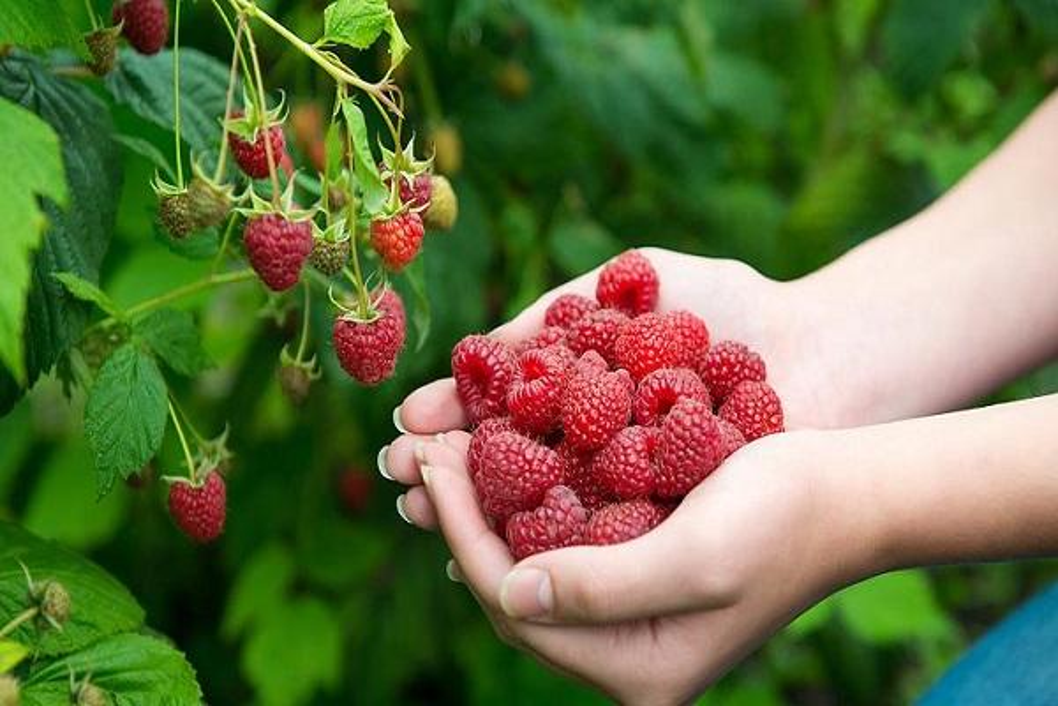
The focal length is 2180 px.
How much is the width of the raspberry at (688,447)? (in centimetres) ~1.9 centimeters
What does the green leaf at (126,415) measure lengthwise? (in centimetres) ~3.9 centimeters
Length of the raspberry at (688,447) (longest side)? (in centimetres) ~2.8 centimeters
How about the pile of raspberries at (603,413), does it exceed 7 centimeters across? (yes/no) Yes
